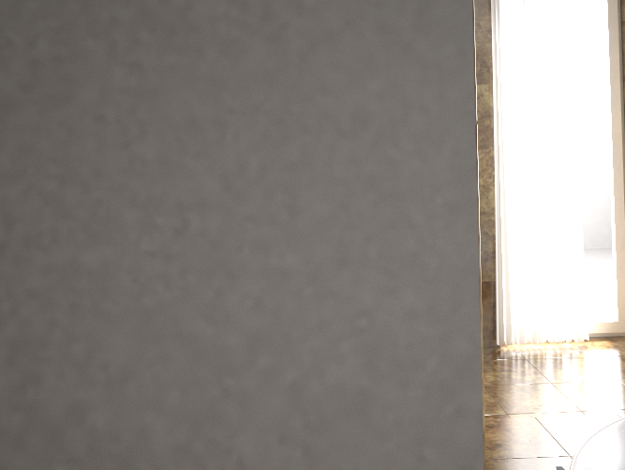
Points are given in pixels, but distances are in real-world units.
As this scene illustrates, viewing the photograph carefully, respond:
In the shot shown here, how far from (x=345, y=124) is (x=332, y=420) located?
0.69 feet

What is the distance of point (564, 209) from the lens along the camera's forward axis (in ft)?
15.0

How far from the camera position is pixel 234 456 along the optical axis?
62cm

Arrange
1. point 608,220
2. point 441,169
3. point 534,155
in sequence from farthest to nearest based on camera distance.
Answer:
1. point 608,220
2. point 534,155
3. point 441,169

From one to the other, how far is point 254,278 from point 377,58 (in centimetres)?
18

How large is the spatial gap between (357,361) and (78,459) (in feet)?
0.68

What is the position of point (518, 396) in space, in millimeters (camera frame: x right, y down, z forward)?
(943, 710, 4042)

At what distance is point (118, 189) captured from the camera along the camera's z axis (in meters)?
0.58

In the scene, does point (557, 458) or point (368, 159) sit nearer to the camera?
point (368, 159)

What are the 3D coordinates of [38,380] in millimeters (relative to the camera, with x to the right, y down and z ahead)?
(-191, 98, 598)

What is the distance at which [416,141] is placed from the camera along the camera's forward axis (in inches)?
23.4

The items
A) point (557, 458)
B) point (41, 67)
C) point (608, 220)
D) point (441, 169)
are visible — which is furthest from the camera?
point (608, 220)

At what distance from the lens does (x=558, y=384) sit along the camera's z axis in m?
4.19

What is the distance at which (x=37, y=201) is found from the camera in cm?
57

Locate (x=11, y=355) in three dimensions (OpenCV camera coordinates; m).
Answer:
(-0.21, 0.08, 0.59)

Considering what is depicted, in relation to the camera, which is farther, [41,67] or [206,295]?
[206,295]

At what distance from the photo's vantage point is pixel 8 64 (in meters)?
0.55

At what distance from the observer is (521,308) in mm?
4628

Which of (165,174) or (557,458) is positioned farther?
(557,458)

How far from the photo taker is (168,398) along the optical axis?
24.0 inches

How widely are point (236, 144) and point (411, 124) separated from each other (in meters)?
0.13

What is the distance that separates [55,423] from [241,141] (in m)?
0.23

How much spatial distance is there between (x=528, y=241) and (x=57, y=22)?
14.0ft
